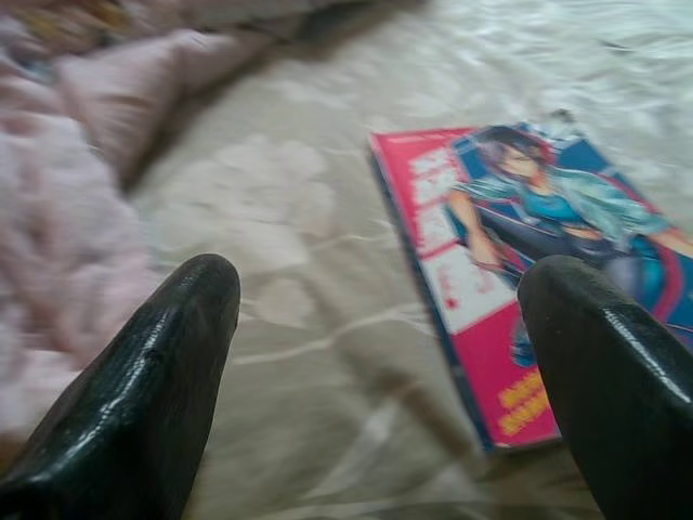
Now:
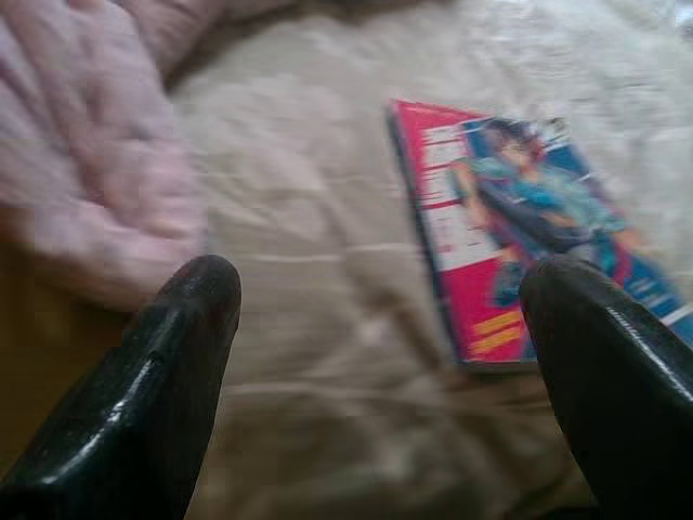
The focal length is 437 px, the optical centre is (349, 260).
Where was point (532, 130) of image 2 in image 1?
[532, 131]
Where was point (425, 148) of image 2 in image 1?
[413, 184]
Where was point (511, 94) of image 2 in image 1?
[506, 92]
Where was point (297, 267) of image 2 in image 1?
[285, 363]
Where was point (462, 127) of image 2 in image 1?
[453, 147]
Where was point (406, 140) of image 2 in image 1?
[391, 179]
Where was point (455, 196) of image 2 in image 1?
[455, 235]
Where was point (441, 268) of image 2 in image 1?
[451, 328]
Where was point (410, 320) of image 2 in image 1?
[423, 400]
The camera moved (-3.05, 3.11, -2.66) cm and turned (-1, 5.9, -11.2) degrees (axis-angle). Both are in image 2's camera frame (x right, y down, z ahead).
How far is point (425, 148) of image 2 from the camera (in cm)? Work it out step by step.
In image 1: (413, 184)
Lens distortion: small
With the camera's turn undone = (413, 184) rotated by (1, -5.9, 11.2) degrees = (382, 186)
Disparity in x = 382 − 425 = -43 px
Pixels from centre = 382 − 349 = 33 px
Depth = (focal length × move right − pixels from centre × move ahead) / disparity = (437 × (-3.05) − 33 × (-2.66)) / (-43) = (-1332.85 − (-87.78)) / (-43) = -1245.07 / (-43) = 29.0 cm
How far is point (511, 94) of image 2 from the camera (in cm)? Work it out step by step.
In image 1: (506, 92)
Lens distortion: small
With the camera's turn undone = (506, 92) rotated by (1, -5.9, 11.2) degrees = (487, 118)
Disparity in x = 487 − 511 = -24 px
Pixels from centre = 487 − 349 = 138 px
Depth = (focal length × move right − pixels from centre × move ahead) / disparity = (437 × (-3.05) − 138 × (-2.66)) / (-24) = (-1332.85 − (-367.08)) / (-24) = -965.77 / (-24) = 40.2 cm
